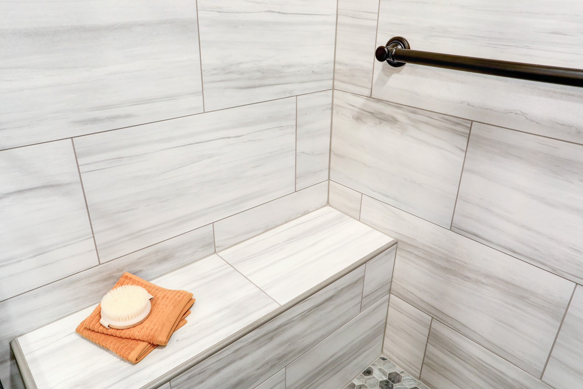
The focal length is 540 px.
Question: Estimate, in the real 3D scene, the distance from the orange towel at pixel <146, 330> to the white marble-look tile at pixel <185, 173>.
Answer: Approx. 38 centimeters.

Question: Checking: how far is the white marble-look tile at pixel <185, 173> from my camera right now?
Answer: Approx. 133 centimeters.

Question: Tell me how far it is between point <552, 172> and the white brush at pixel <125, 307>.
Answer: Approx. 96 centimeters.

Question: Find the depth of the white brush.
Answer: Approx. 118 centimeters.

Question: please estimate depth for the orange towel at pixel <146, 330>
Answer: Approx. 117 centimeters.

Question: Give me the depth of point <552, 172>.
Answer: Approx. 116 centimeters.

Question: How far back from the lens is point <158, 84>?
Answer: Approx. 121 centimeters.

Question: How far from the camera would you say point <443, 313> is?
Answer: Approx. 148 centimeters.

